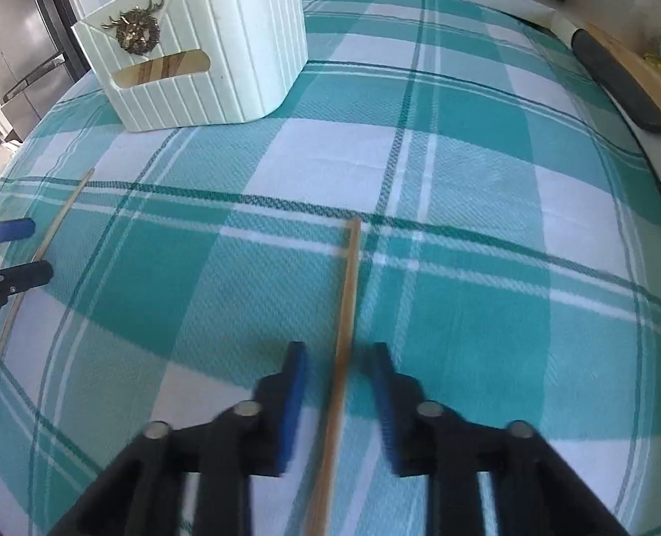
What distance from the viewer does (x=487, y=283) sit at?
0.444 feet

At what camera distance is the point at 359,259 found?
14.6 centimetres

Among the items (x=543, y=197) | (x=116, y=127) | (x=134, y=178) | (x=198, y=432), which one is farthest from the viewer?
(x=116, y=127)

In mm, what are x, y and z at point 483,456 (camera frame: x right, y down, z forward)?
(39, 49, 61)

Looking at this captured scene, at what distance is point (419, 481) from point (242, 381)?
0.087 m

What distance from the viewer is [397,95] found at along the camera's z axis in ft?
0.671

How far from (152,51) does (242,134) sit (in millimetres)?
94

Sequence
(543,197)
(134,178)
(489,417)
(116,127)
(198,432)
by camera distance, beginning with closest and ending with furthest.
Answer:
(198,432) → (489,417) → (543,197) → (134,178) → (116,127)

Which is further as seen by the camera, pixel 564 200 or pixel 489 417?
pixel 564 200

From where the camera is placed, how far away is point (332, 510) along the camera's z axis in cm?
9.6

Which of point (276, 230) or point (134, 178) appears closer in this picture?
point (276, 230)

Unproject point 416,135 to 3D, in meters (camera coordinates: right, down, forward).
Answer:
(0.057, -0.088, 0.183)

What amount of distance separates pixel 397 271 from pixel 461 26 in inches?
15.52

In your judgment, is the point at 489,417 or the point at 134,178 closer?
the point at 489,417

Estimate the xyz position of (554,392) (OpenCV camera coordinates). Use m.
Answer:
(0.107, 0.060, 0.108)

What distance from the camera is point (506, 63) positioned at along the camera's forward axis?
0.240 meters

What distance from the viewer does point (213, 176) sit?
7.00 inches

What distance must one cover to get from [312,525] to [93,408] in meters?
0.128

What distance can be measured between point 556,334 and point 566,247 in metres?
0.057

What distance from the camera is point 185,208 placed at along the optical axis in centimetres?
16.8

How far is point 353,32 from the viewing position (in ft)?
0.889

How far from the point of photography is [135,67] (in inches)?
5.91

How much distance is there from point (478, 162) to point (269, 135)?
5.48 inches
